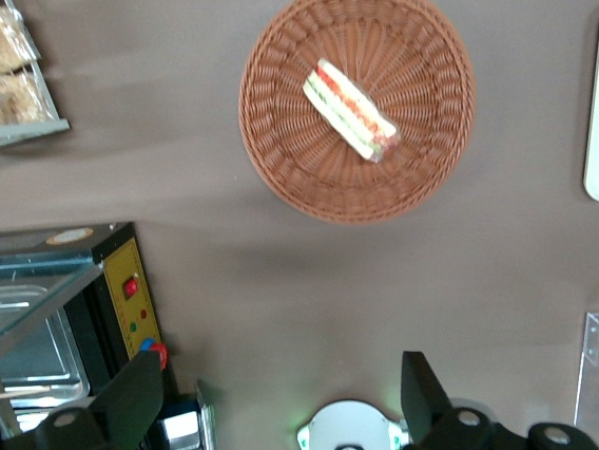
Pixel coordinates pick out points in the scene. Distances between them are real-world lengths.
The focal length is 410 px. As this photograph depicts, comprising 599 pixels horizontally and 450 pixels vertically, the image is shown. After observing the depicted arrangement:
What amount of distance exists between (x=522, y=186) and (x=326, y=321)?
0.36 metres

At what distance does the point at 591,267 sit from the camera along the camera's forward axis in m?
0.60

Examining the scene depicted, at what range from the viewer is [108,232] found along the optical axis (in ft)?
1.90

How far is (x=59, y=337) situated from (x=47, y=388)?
10.0 centimetres

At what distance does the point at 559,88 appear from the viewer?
52.9cm

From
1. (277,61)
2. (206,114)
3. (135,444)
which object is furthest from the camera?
(206,114)

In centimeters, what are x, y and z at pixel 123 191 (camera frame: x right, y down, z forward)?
(-26.4, -5.0, 62.4)

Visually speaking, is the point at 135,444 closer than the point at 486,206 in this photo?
Yes

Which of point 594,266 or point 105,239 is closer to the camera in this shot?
point 105,239

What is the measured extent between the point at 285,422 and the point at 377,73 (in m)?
0.61

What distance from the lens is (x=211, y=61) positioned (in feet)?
1.82

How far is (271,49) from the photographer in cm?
50.5

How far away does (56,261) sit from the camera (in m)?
0.53

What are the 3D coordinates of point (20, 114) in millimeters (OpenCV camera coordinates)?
(-370, -147, 555)

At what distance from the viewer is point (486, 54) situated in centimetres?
52.4

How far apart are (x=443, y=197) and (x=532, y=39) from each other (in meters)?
0.23

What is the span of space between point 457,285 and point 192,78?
1.627ft

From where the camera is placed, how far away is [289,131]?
1.851ft

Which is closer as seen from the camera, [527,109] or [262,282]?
[527,109]

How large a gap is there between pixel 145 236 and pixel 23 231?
0.19 meters

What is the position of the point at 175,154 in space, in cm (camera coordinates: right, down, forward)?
(-17.9, -10.2, 60.0)

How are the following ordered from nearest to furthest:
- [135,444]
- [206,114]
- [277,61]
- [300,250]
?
1. [135,444]
2. [277,61]
3. [206,114]
4. [300,250]

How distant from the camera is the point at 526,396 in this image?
685mm
